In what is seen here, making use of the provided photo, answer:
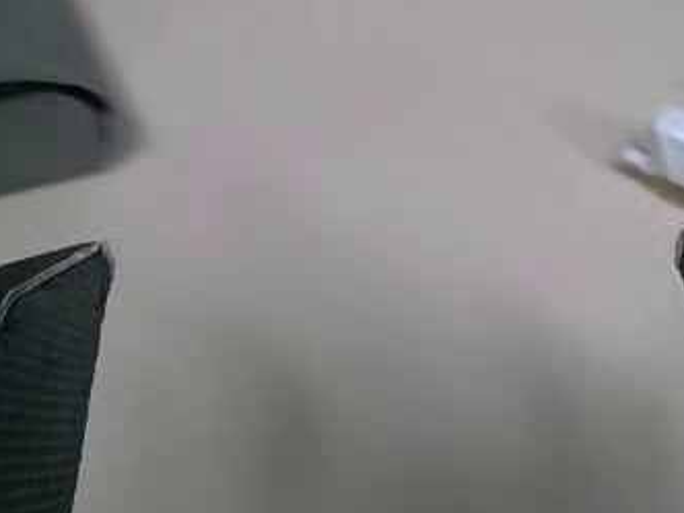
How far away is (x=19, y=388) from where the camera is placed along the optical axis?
0.239 ft

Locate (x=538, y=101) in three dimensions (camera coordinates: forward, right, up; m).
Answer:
(0.266, 0.064, 0.051)

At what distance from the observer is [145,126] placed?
23.3 cm

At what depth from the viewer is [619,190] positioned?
0.244 m

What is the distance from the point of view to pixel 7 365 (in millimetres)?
70

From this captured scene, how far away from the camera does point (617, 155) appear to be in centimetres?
25.4

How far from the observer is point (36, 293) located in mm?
78

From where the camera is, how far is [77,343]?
0.089m

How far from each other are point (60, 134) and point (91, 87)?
0.014 metres

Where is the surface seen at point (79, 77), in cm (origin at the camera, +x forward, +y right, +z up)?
(20.1, -6.6, 4.5)

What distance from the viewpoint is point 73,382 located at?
0.087 m

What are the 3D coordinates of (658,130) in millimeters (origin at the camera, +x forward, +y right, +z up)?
(229, 88, 35)

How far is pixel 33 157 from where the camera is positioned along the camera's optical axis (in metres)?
0.203
